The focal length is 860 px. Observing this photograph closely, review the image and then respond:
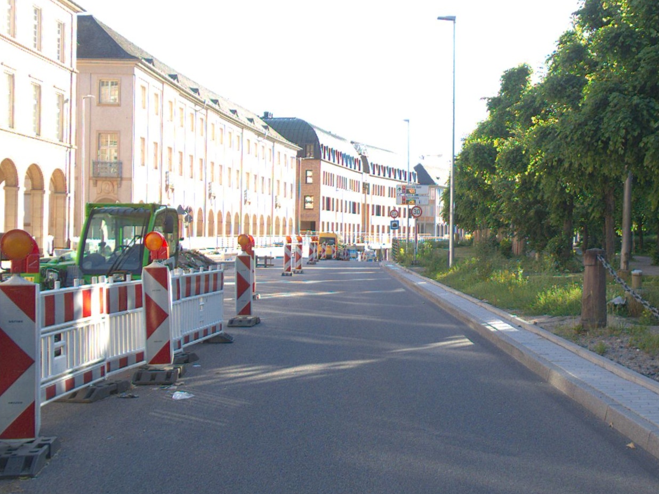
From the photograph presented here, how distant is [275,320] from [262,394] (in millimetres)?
7476

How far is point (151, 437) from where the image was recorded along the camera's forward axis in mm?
6751

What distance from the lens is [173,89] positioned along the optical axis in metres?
72.0

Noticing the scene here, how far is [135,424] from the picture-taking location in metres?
7.19

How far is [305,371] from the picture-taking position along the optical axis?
9.98 meters

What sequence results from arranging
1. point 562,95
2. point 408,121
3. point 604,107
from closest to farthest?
point 604,107 → point 562,95 → point 408,121

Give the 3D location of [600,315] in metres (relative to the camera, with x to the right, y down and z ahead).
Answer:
(3.68, 0.89, 11.43)

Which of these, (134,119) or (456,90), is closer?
(456,90)

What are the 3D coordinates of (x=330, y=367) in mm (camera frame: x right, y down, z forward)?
(12, 1371, 10314)

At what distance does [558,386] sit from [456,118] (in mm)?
21799

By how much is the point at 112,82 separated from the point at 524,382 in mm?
57917

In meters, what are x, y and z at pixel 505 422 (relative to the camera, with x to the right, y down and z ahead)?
(1.47, 1.40, 7.12)

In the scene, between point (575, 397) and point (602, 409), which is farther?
point (575, 397)

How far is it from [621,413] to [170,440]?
3.58 metres

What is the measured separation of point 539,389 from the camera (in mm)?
8669

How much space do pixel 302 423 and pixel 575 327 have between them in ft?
18.5

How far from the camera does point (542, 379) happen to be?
9.20 m

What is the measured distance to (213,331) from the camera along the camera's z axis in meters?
12.4

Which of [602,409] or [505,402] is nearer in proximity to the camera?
[602,409]

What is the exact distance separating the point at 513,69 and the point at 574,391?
4492 centimetres

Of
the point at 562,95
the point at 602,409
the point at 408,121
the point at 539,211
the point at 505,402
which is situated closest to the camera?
the point at 602,409

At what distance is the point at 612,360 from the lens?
9049mm

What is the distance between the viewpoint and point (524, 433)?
265 inches
